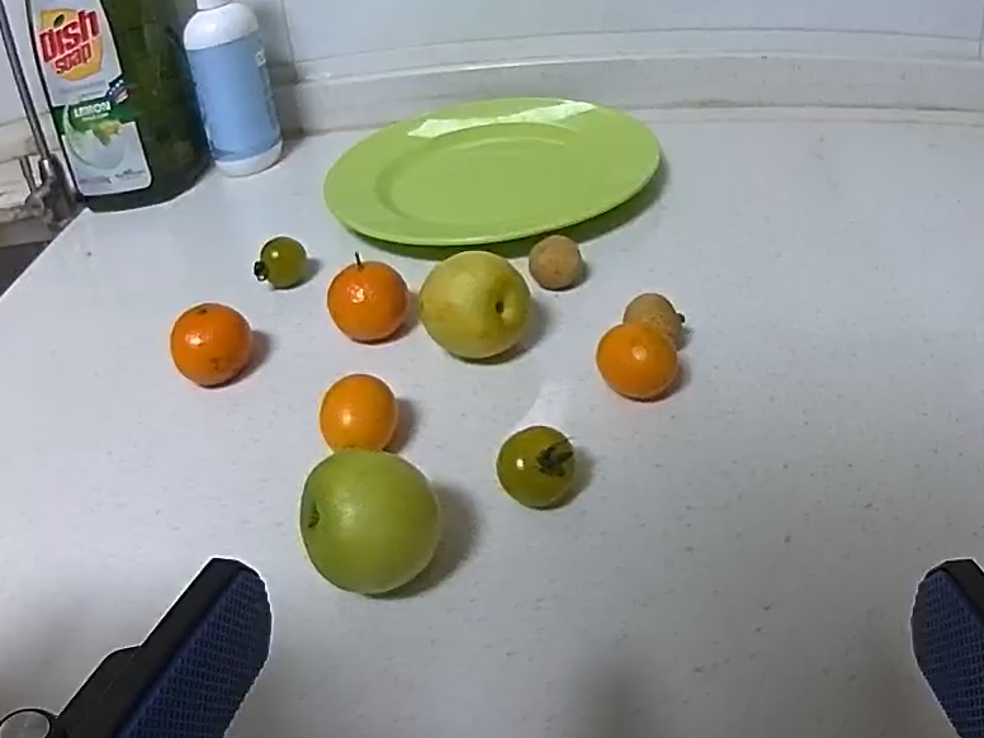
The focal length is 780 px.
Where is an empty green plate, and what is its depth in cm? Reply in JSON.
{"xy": [493, 188], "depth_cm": 50.7}
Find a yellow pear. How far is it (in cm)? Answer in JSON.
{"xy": [474, 306], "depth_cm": 34.2}
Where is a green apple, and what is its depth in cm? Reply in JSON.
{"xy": [369, 517], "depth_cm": 23.8}
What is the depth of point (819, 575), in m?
0.259
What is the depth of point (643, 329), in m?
0.332
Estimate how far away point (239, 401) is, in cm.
35.2
